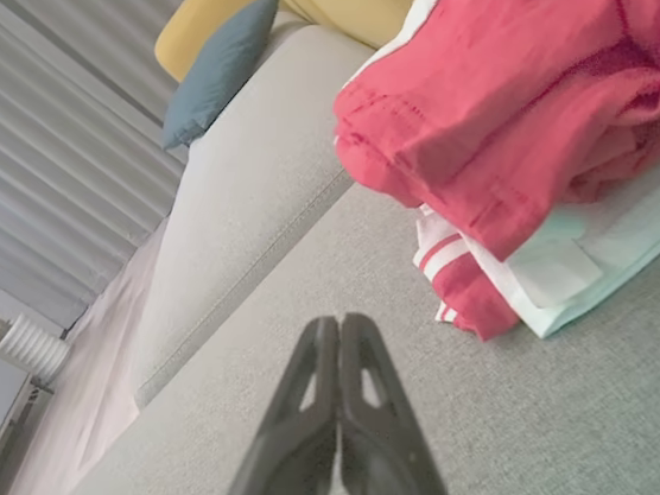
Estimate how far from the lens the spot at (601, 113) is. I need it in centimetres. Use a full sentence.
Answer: The distance from the camera to the spot at (601, 113) is 16.1 centimetres.
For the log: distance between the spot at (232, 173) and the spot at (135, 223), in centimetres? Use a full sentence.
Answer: The straight-line distance between the spot at (232, 173) and the spot at (135, 223) is 336.5 centimetres.
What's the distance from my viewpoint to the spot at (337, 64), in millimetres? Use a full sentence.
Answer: Along the camera's viewing axis, the spot at (337, 64) is 938 millimetres out.
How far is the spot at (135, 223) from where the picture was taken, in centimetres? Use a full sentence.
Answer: In this image, the depth of the spot at (135, 223) is roughly 406.7 centimetres.
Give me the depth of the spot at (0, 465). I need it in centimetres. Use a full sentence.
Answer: Measured from the camera, the spot at (0, 465) is 304.5 centimetres away.
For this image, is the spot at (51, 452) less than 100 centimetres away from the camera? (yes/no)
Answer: no
